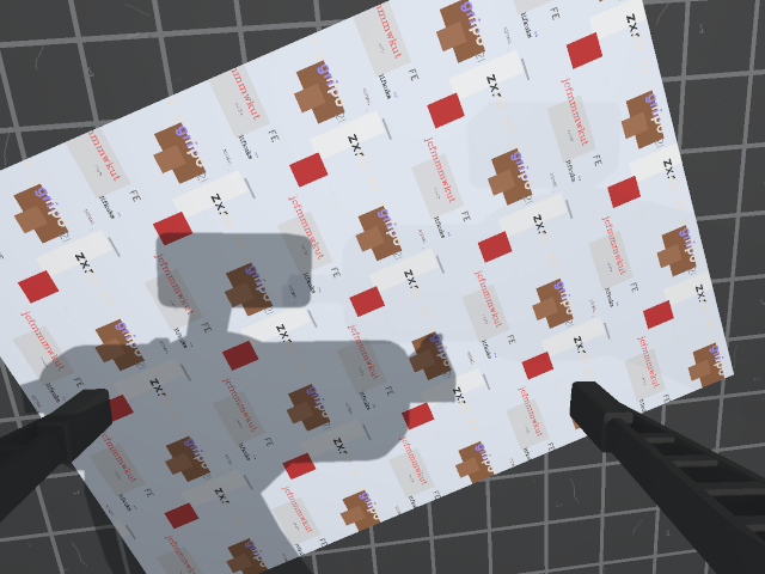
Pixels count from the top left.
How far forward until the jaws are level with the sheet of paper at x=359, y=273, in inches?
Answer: 3.8 inches more.
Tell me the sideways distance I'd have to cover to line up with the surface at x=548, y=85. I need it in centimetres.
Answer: That's 7.9 centimetres to the right.
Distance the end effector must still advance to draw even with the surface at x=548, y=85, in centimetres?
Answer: 9.9 centimetres forward.
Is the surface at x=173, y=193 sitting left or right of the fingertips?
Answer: Looks like left.
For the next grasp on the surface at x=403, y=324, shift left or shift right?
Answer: For the surface at x=403, y=324, it's right.
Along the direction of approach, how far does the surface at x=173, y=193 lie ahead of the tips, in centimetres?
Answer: About 9.4 centimetres.
